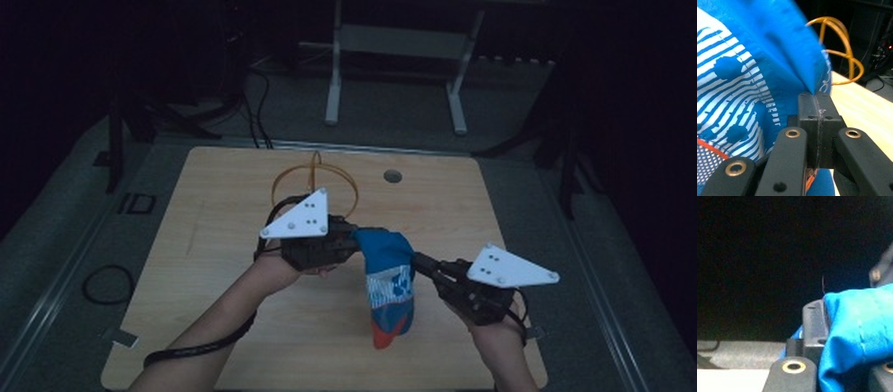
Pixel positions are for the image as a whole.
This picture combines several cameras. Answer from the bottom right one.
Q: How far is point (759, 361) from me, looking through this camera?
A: 1.59m
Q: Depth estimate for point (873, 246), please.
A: 1.27m
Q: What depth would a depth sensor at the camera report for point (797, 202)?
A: 1.27m
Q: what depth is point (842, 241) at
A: 1.28m
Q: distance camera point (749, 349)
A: 1.71m
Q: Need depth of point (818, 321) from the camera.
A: 0.10m
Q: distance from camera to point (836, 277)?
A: 1.37m
